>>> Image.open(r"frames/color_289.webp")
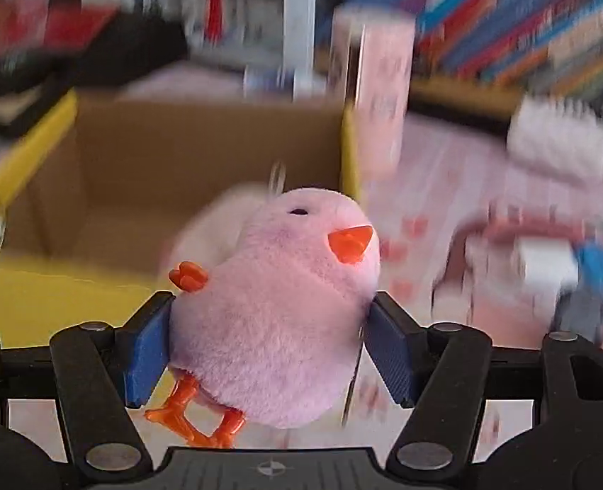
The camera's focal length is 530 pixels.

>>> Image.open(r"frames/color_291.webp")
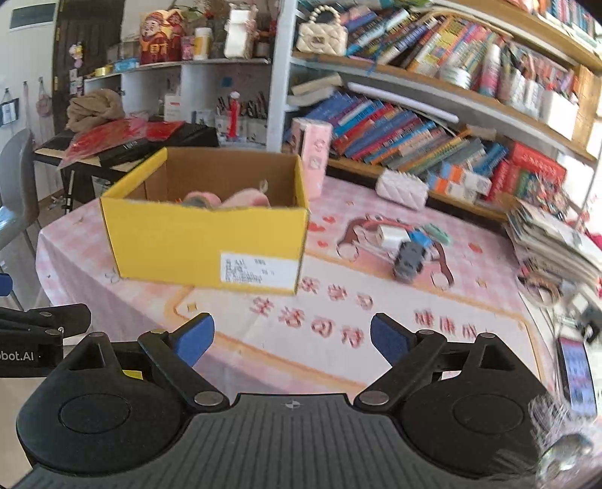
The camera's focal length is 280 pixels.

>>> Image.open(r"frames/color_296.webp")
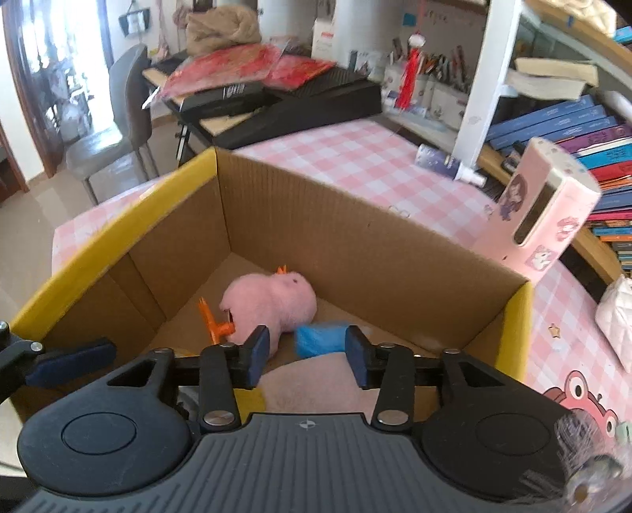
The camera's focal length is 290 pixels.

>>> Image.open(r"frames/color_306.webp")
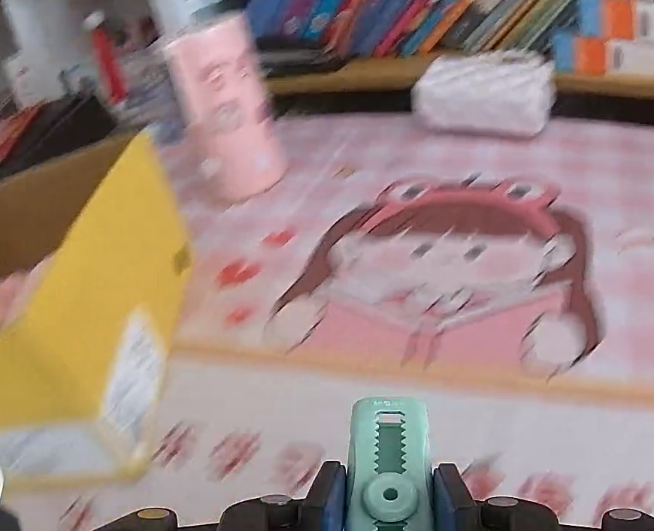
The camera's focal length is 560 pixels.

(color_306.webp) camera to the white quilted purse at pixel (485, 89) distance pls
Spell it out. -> Forty-eight centimetres.
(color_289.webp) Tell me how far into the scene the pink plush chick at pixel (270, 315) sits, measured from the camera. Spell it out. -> Twelve centimetres.
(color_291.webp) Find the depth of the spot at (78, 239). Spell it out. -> Thirty-eight centimetres.
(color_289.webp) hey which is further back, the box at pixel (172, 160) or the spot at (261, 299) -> The box at pixel (172, 160).
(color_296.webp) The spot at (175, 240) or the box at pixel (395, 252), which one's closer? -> The box at pixel (395, 252).
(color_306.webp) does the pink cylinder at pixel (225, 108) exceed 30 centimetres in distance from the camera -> Yes.
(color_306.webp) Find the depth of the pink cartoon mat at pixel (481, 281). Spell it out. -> Thirty-five centimetres.
